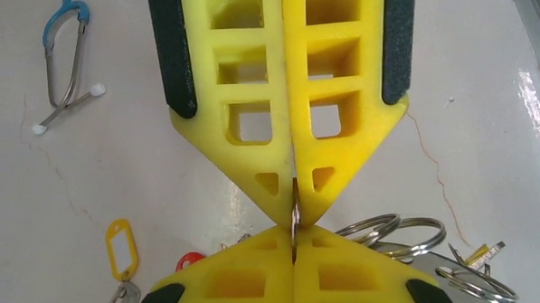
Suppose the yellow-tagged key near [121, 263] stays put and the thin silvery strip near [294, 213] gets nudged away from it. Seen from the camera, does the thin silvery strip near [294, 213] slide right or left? Right
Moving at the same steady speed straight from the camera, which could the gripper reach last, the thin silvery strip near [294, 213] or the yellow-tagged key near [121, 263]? The yellow-tagged key
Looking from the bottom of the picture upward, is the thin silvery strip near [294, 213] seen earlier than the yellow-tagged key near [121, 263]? No
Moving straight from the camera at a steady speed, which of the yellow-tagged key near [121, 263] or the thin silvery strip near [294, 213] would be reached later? The yellow-tagged key
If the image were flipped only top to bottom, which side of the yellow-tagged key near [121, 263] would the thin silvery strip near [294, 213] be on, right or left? Right
